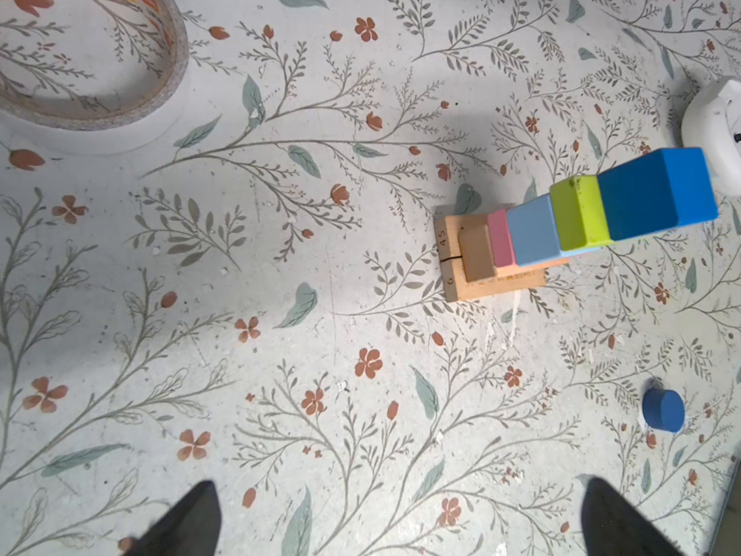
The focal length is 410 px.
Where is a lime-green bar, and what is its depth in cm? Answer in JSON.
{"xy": [577, 201], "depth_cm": 18.2}
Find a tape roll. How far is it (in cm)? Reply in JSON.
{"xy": [54, 23], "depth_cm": 19.6}
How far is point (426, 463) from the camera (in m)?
0.242
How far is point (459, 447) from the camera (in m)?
0.254
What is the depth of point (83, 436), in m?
0.177
